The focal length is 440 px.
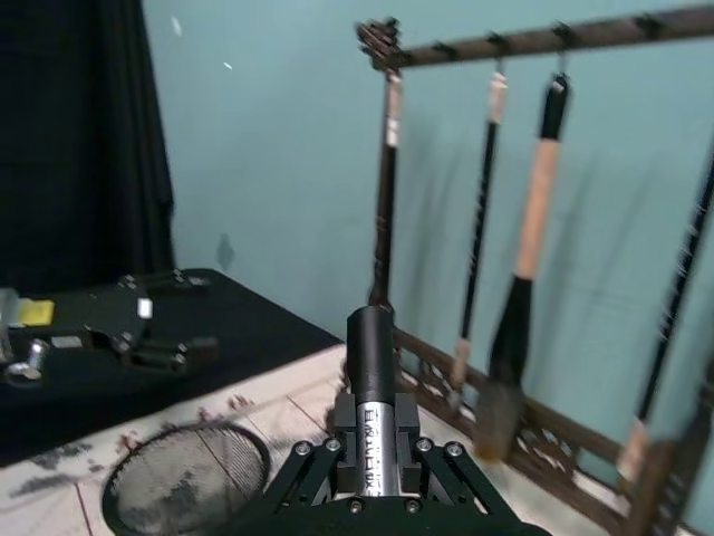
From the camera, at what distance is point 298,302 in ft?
2.237

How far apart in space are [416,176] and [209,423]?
320 mm

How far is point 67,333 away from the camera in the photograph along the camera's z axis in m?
0.328

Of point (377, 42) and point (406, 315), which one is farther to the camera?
point (406, 315)

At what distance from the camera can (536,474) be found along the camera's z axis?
299 millimetres

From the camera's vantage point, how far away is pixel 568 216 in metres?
0.366

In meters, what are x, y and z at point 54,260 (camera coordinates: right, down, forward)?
(-0.601, -0.015, 0.871)

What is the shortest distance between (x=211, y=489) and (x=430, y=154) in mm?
359

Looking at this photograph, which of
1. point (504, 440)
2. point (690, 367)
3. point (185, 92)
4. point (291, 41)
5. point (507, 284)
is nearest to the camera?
point (504, 440)

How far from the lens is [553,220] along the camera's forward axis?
376 millimetres

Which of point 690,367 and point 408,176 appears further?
point 408,176

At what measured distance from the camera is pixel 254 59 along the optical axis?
0.650 m

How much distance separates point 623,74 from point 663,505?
0.938ft

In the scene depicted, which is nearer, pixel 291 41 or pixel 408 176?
pixel 408 176

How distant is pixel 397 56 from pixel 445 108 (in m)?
0.120

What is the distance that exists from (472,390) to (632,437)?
0.138 metres

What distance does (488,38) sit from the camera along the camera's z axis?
26.7 cm

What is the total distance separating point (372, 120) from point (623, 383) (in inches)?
14.45

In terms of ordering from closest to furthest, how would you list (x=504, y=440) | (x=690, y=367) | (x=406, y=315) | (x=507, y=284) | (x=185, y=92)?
1. (x=504, y=440)
2. (x=690, y=367)
3. (x=507, y=284)
4. (x=406, y=315)
5. (x=185, y=92)

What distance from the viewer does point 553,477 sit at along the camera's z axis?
0.293 meters

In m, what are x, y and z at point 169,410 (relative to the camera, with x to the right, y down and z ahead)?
(-0.187, 0.143, 0.440)

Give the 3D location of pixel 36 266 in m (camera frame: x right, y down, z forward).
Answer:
(-0.620, -0.004, 0.848)

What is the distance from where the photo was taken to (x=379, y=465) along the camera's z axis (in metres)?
0.143
